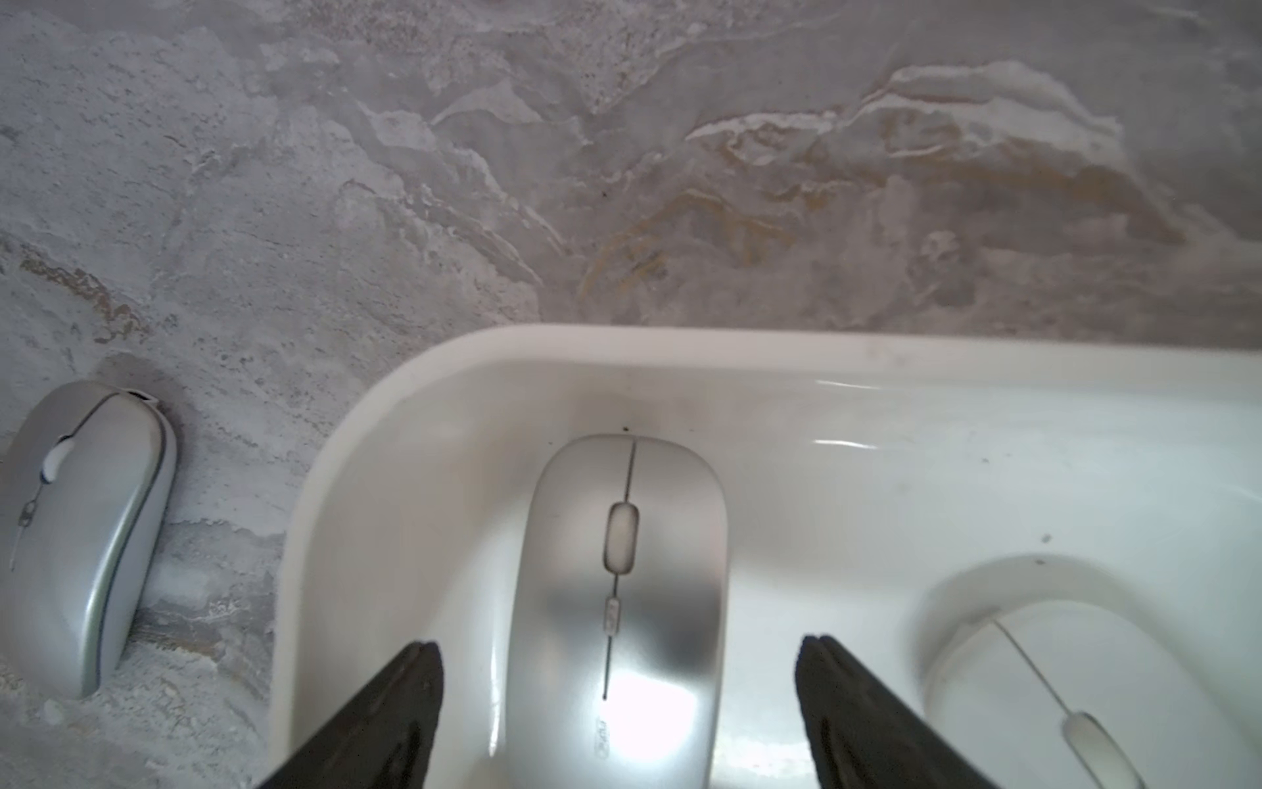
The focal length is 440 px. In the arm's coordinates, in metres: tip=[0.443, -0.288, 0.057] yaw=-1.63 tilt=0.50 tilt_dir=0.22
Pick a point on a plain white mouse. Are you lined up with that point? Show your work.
Plain white mouse: pixel (1062, 699)
Where the gripper would land: (621, 648)
Gap right in the image: about 0.098 m
Gap up in the image: about -0.012 m
Image right, in the arm's axes = (cos(yaw), sin(yaw)) = (cos(-1.63), sin(-1.63)) = (-0.059, -0.998)
Image up, in the arm's axes = (-sin(yaw), cos(yaw)) = (0.998, -0.059)
Move = gap right * image right + gap up * image up = 0.098 * (-0.059, -0.998) + (-0.012) * (0.998, -0.059) = (-0.018, -0.097) m
Goal = tip + move = (0.443, -0.288) + (-0.018, -0.097) = (0.425, -0.385) m
Length of the move = sqrt((-0.018)^2 + (-0.097)^2) = 0.099 m
Lined up (within 0.02 m)? 0.099 >= 0.02, so no
